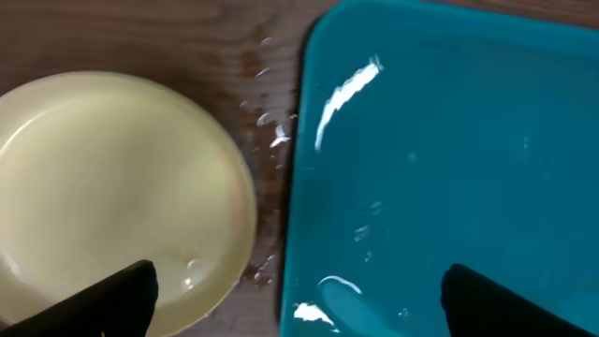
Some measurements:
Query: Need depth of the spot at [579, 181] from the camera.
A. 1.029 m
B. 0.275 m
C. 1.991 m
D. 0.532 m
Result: B
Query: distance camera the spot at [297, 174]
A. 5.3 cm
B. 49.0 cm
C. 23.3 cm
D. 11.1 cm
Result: C
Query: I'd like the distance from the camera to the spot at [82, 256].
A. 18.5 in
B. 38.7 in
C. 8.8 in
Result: C
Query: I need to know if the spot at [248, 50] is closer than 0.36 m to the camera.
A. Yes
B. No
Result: A
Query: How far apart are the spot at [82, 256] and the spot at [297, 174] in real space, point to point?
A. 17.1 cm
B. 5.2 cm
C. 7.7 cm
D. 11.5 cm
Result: A
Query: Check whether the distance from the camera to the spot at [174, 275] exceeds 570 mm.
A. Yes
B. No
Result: B
